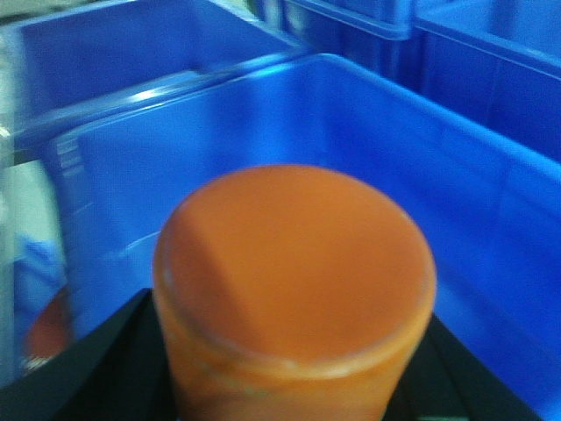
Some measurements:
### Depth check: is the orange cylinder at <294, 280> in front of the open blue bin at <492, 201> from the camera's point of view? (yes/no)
yes

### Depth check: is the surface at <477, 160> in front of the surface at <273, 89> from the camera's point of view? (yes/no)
yes

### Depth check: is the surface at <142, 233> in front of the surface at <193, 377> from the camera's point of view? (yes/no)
no

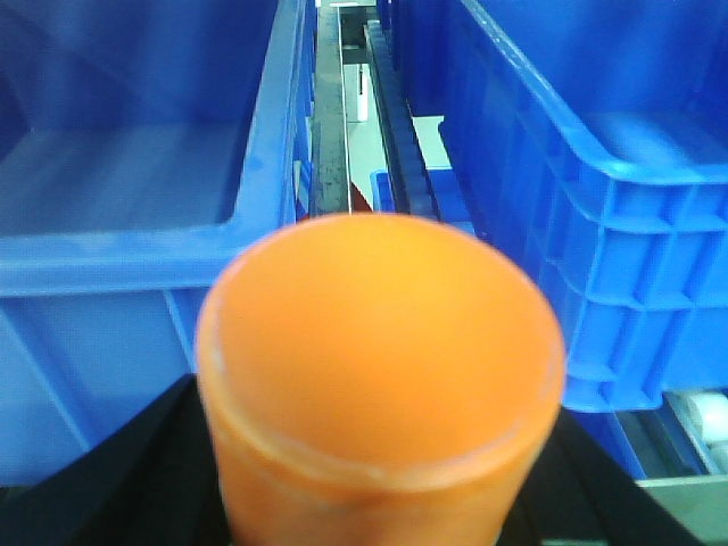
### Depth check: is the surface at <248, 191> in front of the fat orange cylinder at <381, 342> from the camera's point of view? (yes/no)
no

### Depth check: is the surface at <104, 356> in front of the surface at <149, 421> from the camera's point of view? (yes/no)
no

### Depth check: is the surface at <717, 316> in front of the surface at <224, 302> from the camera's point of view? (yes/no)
no

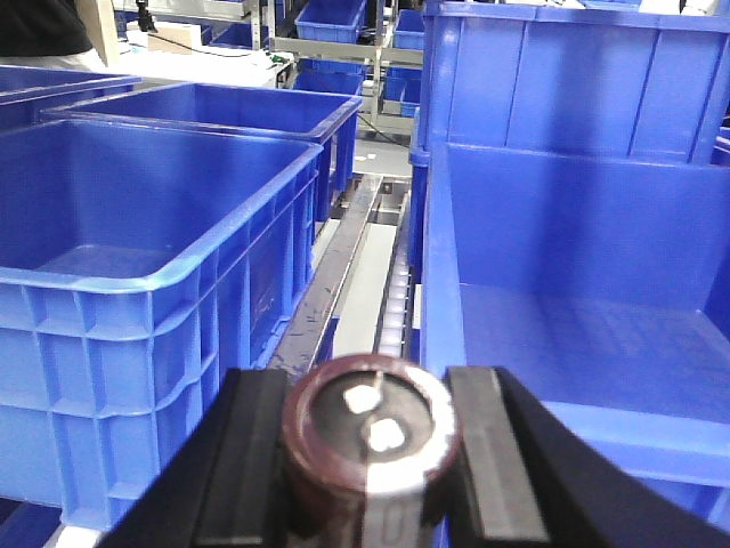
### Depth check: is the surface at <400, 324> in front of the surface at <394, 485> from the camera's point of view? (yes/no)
no

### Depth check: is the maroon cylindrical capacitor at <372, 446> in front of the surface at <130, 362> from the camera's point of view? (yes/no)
yes

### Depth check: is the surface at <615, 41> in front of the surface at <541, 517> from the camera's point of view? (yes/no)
no

